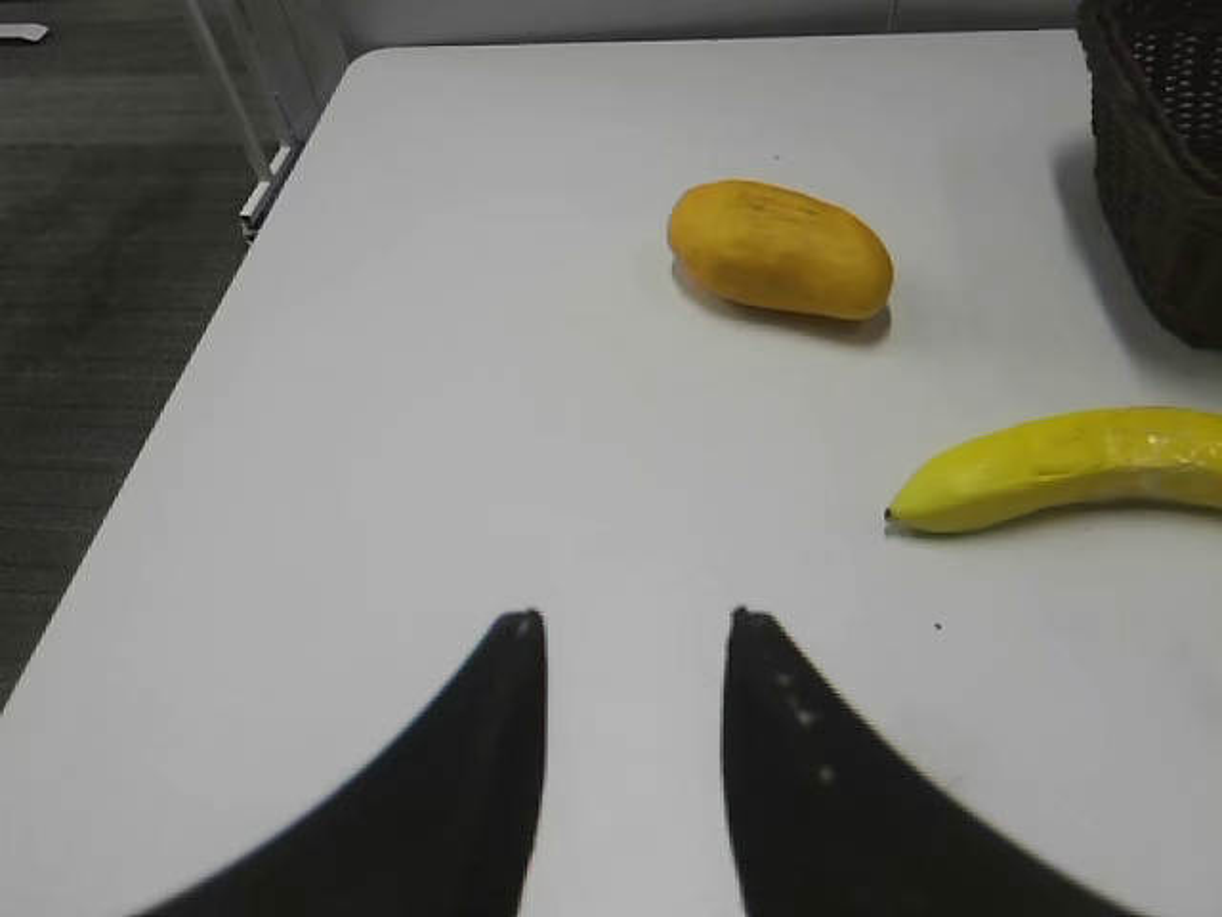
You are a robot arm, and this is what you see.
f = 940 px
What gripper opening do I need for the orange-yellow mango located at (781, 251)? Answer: Roughly 57 millimeters.
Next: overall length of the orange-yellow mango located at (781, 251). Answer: Roughly 106 millimeters.
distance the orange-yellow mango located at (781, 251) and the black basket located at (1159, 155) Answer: Roughly 154 millimeters.
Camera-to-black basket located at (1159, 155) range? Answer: Roughly 385 millimeters.
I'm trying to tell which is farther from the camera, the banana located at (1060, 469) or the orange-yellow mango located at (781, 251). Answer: The orange-yellow mango.
